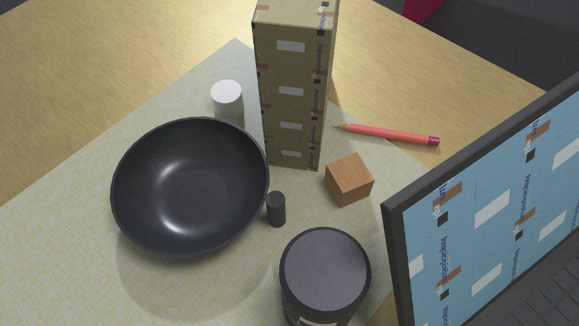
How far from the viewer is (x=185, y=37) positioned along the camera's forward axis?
58.4 centimetres

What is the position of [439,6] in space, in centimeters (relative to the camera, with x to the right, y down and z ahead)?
(62.5, -65.2, 169.7)

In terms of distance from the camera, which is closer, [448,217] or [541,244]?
[448,217]

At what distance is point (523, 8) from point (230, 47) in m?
1.601

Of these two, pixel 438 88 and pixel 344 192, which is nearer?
pixel 344 192

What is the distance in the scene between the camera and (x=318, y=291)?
0.921 feet

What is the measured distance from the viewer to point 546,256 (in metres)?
0.402

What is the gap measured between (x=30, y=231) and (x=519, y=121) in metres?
0.469

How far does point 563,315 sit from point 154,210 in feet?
1.350

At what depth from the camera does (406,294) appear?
28.8 centimetres

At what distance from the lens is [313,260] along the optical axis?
29.2cm

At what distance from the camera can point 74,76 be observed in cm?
54.8

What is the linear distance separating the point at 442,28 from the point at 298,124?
1462 millimetres

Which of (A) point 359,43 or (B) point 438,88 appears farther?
(A) point 359,43

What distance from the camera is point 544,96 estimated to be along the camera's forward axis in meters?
0.277

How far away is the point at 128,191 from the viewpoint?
430 millimetres

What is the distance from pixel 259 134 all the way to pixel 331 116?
9.2 cm

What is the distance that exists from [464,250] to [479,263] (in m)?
0.035

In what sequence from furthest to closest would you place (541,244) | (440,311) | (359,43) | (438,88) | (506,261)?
1. (359,43)
2. (438,88)
3. (541,244)
4. (506,261)
5. (440,311)

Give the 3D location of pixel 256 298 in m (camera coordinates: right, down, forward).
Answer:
(-0.032, 0.132, 0.397)

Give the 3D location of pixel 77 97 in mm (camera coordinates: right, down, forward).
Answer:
(-275, -85, 530)

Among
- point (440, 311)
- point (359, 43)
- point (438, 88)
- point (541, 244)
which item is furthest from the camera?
point (359, 43)

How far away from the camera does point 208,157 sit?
18.56 inches
